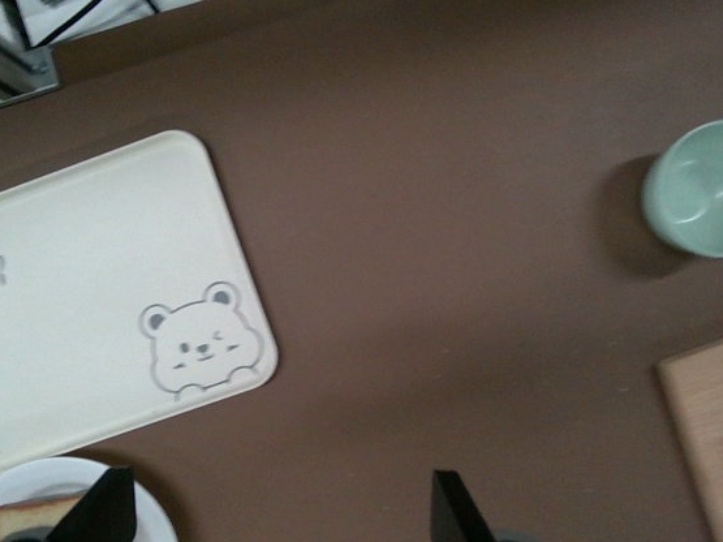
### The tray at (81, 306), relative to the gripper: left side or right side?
My answer: left.

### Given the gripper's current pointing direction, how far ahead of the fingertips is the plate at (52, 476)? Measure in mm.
319mm.

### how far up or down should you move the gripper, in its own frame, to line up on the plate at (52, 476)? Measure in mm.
It's 153mm down.

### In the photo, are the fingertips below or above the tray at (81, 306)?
The fingertips appear below the tray at (81, 306) in the photo.

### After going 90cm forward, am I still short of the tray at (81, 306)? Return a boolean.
false

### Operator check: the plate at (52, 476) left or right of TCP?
Looks like left.

